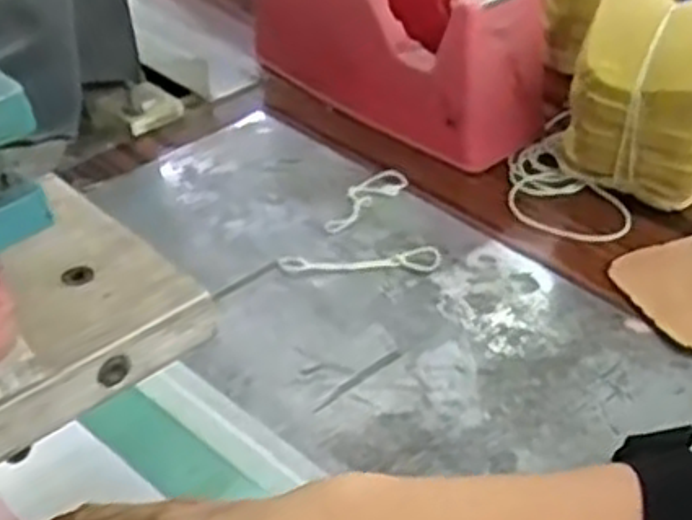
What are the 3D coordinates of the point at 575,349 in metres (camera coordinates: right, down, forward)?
(0.107, 0.042, 0.462)

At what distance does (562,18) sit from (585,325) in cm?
21.7

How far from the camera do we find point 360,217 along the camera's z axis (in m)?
0.55

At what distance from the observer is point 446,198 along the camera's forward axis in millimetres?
565

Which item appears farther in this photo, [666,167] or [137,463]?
[666,167]

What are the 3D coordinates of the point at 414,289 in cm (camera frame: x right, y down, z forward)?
(3.4, 1.5, 50.1)

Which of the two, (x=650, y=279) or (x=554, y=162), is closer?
(x=650, y=279)

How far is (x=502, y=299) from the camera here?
1.620 feet

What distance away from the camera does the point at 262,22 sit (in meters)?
0.67

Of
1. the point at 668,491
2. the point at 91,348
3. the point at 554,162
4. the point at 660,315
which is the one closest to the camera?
the point at 668,491

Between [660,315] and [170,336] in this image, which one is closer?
[170,336]

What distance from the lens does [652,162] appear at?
20.50 inches

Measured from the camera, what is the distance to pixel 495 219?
0.55m

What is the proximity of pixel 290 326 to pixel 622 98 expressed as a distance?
19.7 cm

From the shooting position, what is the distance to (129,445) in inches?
16.67

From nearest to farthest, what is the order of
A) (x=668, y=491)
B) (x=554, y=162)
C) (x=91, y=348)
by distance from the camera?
1. (x=668, y=491)
2. (x=91, y=348)
3. (x=554, y=162)

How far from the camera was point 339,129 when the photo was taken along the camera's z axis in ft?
2.03

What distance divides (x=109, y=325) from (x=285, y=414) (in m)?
0.14

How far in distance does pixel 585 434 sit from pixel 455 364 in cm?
7.0

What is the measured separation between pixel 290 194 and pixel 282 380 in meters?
0.15

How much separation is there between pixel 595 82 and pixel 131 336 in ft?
0.94

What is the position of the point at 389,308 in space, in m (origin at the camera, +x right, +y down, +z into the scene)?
(0.022, 0.024, 0.488)

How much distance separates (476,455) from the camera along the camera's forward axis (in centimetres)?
41.4
